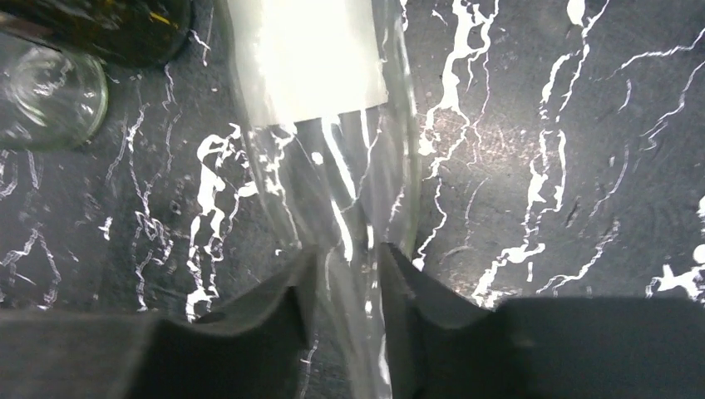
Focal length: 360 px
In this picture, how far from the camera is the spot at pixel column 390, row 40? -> 8.1 in
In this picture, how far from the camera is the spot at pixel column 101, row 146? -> 9.6 in
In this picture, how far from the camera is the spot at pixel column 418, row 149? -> 8.3 in
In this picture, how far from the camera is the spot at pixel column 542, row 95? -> 7.7 in
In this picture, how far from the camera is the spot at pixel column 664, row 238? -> 7.6 in
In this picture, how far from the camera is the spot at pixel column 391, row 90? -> 8.2 in
